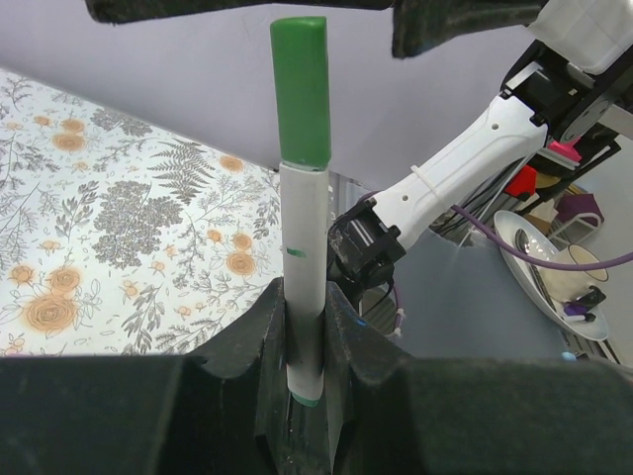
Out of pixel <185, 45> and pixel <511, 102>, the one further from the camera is pixel <185, 45>.
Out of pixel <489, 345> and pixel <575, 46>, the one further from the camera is pixel <489, 345>.
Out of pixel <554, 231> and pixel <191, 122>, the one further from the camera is pixel <554, 231>.
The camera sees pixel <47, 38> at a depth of 60.6 cm.
